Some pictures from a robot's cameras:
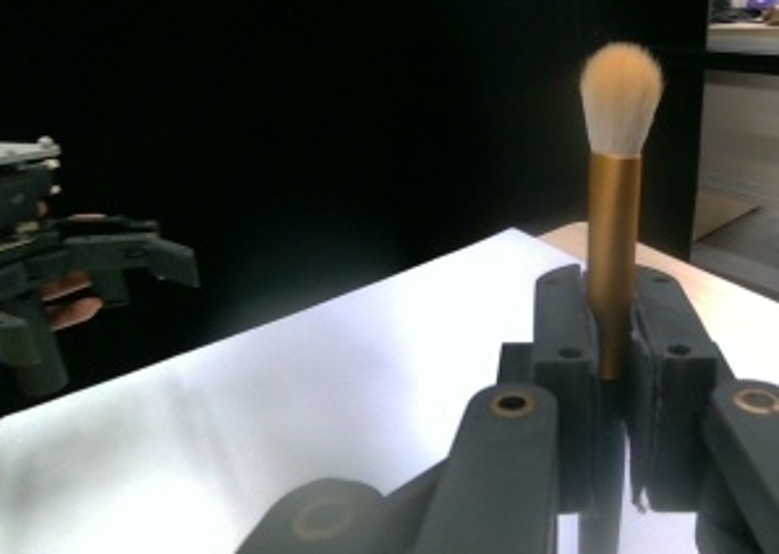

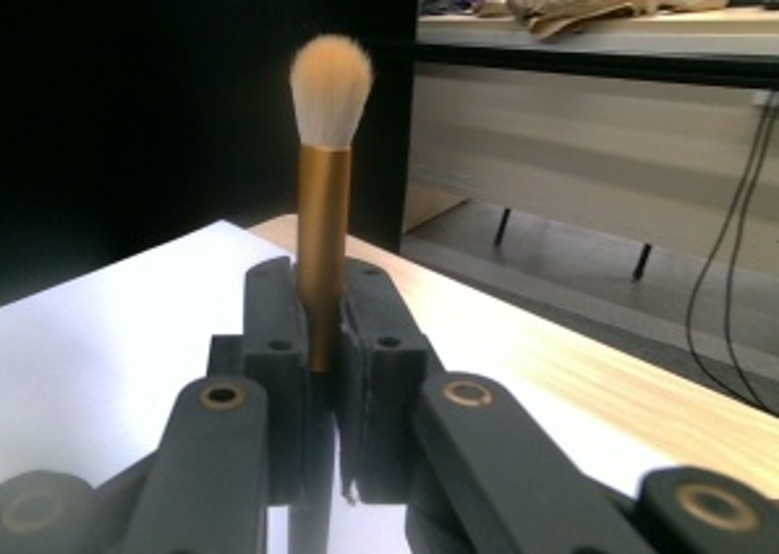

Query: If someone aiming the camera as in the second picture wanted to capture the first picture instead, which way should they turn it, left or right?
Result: left
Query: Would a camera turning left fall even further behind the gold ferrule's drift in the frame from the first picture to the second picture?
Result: no
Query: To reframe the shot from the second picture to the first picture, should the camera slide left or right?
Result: left
